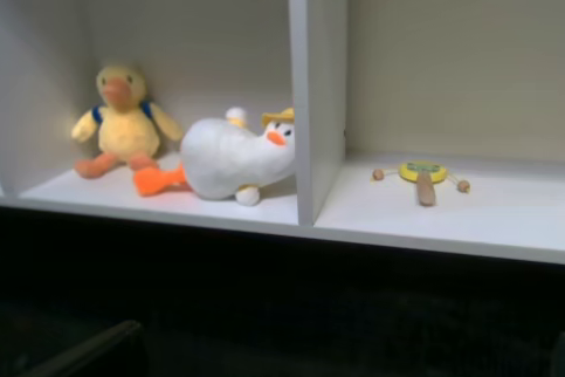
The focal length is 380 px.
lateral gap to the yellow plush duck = 24 centimetres left.
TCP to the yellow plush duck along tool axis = 36 centimetres.
